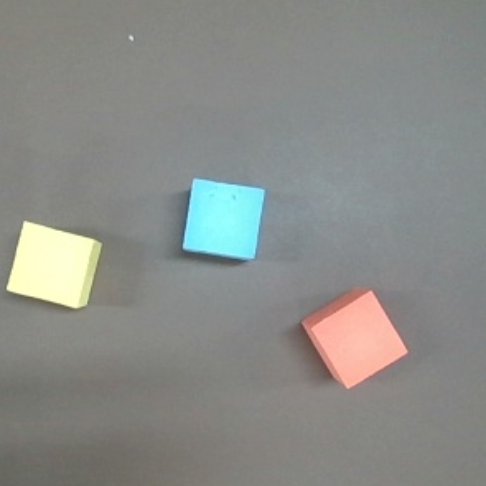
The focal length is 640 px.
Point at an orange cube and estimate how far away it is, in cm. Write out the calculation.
Pixel: (355, 336)
Edge pixels: (320, 358), (387, 317)
Size in the image = √((387 - 320)² + (358 - 317)²) = 79 px
Physical size ≈ 6.6 cm
Depth = focal length · physical size / size in the image = 640 · 6.6 / 79 = 53.5 cm
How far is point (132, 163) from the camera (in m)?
0.589
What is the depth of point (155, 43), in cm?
58.1
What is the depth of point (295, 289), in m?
0.593
